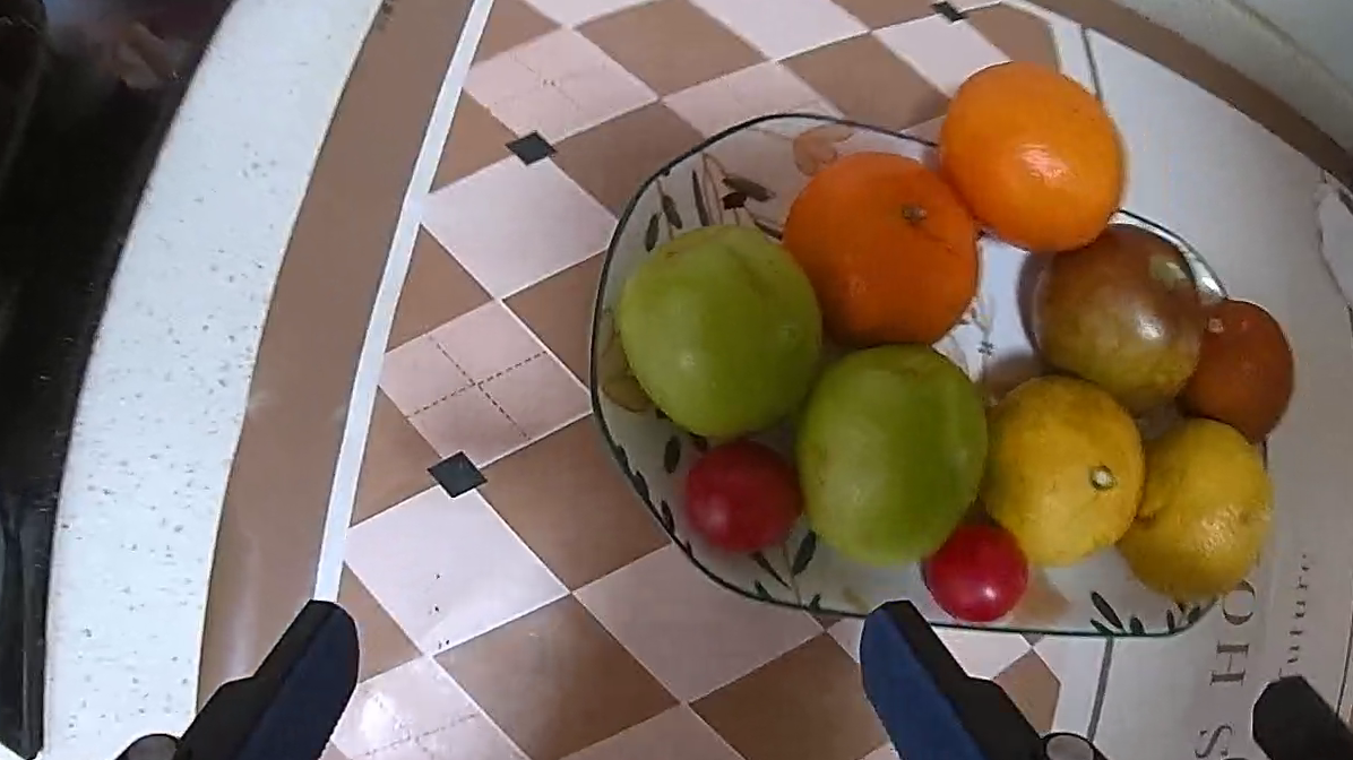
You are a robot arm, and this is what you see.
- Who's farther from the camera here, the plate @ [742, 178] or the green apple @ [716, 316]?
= plate
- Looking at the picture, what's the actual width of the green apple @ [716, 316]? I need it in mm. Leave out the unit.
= 51
